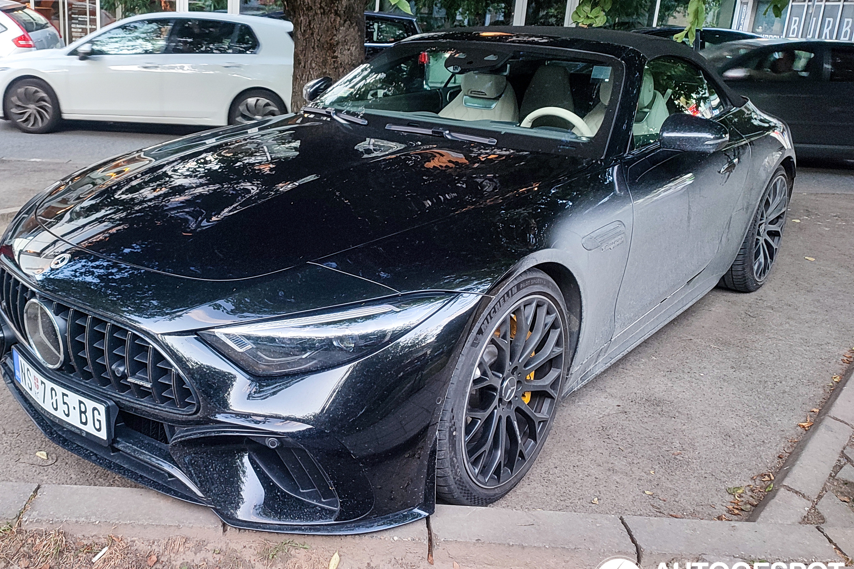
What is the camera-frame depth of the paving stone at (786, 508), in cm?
286.9
